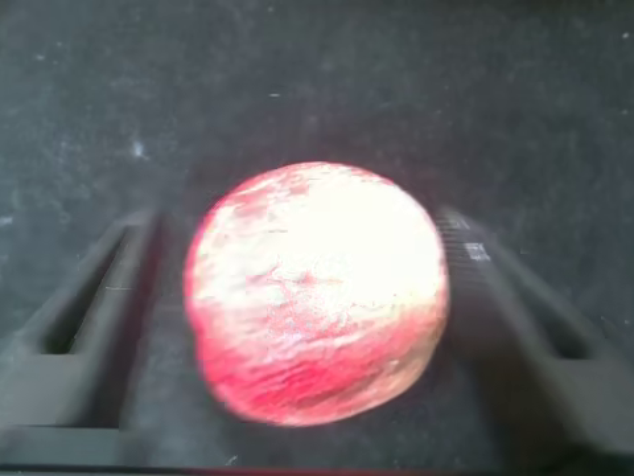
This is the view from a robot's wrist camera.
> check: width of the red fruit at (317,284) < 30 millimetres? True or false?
false
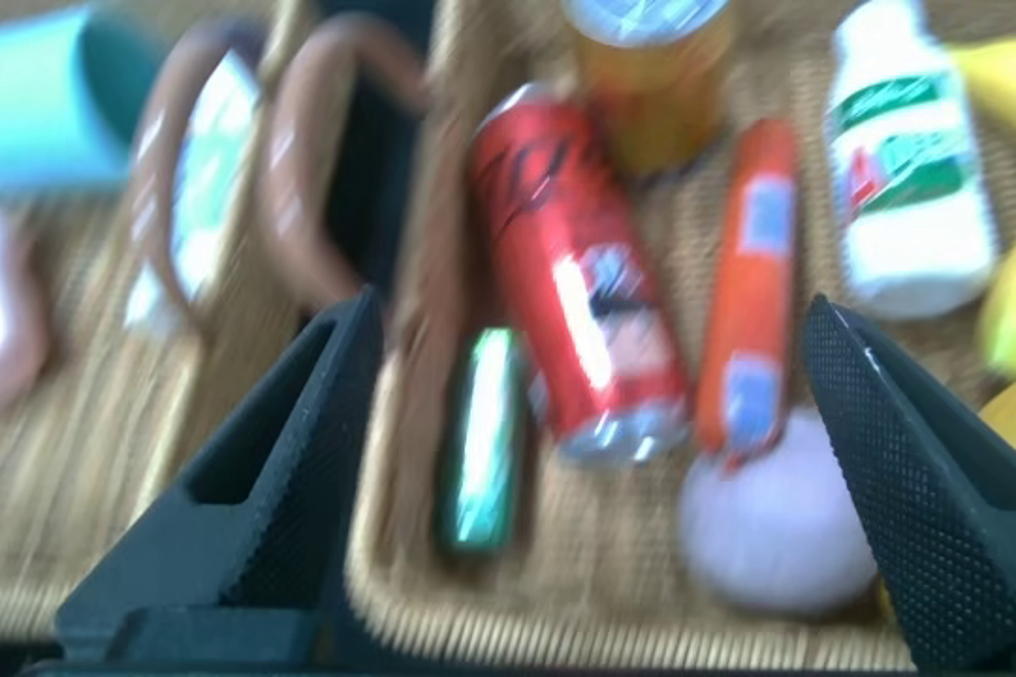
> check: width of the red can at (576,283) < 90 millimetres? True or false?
true
